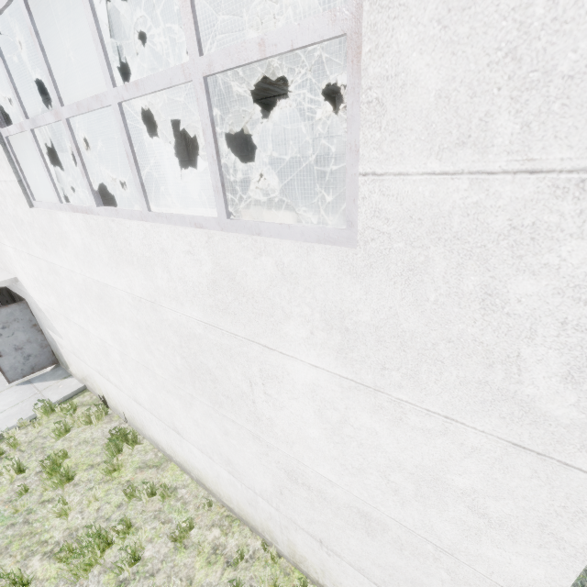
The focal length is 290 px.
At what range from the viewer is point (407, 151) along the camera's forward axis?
1.32m

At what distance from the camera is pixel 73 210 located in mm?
3873

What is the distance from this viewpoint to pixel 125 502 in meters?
5.13

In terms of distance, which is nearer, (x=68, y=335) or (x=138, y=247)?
(x=138, y=247)

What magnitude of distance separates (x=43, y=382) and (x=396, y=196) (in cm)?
1076

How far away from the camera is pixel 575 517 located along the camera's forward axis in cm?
155

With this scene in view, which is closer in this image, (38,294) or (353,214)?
(353,214)

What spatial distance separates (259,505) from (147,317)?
3029 mm

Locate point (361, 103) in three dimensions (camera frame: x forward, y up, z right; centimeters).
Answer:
(135, 87, 31)

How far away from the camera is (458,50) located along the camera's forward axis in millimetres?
1093

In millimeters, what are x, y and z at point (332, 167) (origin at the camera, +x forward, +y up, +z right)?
(18359, 7889, 2438)

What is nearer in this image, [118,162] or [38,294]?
[38,294]

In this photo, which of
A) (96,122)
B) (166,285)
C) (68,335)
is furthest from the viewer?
(96,122)

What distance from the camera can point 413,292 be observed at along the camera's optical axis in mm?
1567

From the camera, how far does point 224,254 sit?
7.72 feet

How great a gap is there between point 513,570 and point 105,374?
6.87 metres

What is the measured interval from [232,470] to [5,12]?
587 cm

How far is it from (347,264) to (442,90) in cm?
90

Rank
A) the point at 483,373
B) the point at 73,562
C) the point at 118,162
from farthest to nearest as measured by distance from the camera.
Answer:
the point at 118,162 > the point at 73,562 > the point at 483,373

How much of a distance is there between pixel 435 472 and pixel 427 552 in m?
0.97

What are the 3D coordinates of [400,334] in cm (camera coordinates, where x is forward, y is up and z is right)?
(172, -24, 62)

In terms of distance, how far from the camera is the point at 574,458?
1.43 m

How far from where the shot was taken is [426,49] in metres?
1.14
